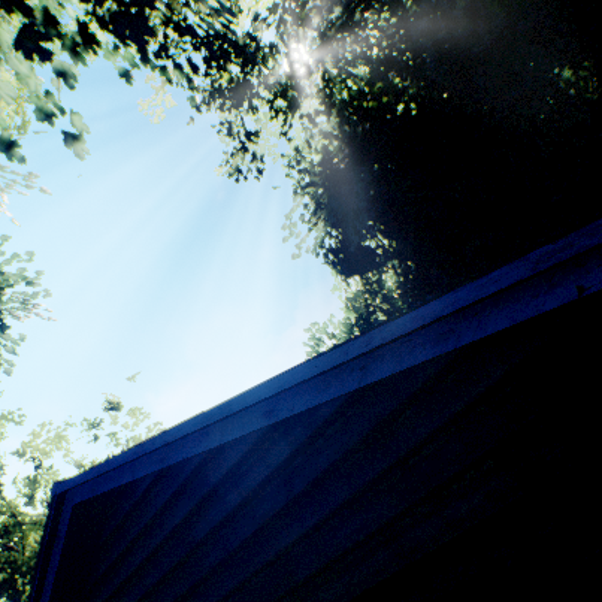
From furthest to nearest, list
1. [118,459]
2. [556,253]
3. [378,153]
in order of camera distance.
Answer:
[378,153] → [118,459] → [556,253]

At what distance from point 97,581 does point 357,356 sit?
4228 millimetres

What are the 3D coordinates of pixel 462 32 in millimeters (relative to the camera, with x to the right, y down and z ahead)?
(4139, -6867, 14200)

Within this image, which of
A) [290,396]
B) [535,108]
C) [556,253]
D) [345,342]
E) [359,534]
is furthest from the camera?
[535,108]

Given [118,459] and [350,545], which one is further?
[118,459]

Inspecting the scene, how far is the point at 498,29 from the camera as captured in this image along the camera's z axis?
11729mm

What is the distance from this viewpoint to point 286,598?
3.04m

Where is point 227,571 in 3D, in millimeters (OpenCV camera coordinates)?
(-558, 2081, 3368)

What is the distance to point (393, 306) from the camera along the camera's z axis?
18493mm

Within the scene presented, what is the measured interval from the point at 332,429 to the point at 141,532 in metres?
2.40

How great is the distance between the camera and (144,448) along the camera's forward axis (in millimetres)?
3047

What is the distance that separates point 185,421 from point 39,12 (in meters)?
5.92

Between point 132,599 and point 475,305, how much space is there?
421 cm

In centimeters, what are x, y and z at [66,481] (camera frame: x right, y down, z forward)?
(-196, 152, 367)

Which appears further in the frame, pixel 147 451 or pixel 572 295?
pixel 147 451

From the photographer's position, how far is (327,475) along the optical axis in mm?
2901

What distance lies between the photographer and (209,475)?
3.52m

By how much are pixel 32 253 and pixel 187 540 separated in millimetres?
22206

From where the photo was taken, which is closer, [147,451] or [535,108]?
[147,451]

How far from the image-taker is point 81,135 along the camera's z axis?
22.1 ft

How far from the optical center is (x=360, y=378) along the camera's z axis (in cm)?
222

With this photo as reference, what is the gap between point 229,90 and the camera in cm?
811

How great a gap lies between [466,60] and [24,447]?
2177 centimetres
